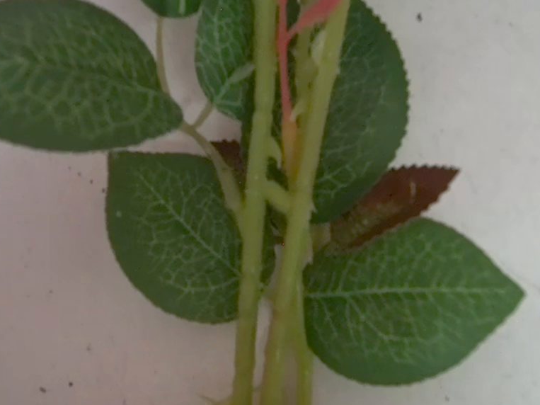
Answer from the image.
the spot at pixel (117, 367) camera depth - 108 mm
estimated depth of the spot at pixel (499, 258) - 100 mm
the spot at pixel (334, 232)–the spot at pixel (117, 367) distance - 58 mm
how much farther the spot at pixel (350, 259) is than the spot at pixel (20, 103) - 21 mm
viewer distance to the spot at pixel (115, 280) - 112 mm
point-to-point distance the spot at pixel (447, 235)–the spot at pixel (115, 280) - 75 mm
